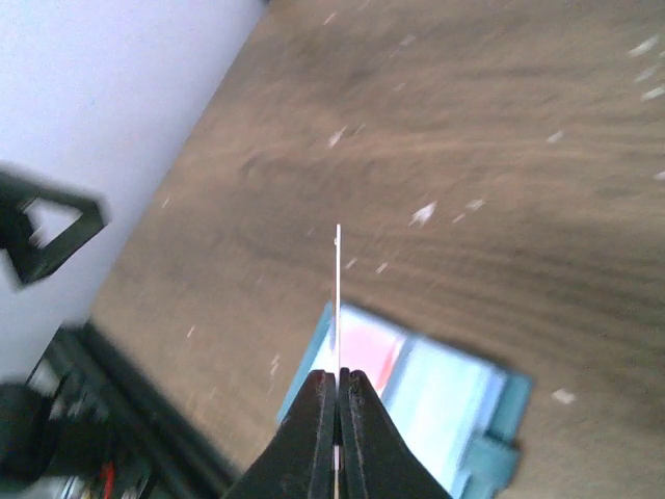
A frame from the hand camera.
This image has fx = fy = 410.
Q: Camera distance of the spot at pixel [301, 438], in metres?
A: 0.063 metres
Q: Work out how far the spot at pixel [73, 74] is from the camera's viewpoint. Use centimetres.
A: 61.1 centimetres
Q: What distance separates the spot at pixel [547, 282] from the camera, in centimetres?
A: 26.1 centimetres
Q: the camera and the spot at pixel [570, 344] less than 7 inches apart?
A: no
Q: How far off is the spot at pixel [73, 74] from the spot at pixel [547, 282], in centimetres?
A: 69.9 centimetres
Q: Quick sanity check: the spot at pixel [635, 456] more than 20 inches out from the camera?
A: no
